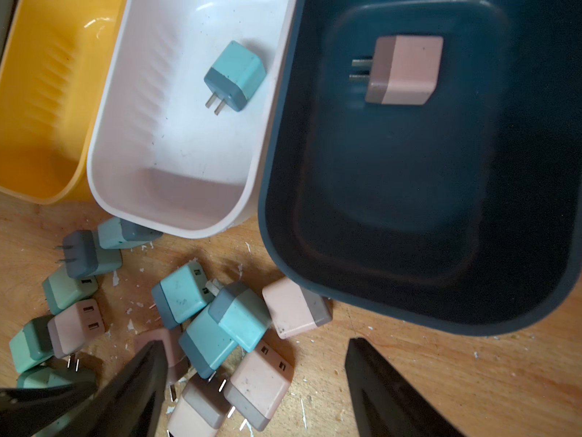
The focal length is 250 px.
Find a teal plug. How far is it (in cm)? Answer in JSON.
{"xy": [235, 75], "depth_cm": 22.6}
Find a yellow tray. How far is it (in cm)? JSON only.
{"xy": [60, 43], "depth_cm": 31.9}
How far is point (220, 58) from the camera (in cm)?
23.2
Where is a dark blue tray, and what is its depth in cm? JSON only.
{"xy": [424, 210], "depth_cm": 19.2}
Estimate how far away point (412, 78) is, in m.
0.18
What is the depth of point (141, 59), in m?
0.25
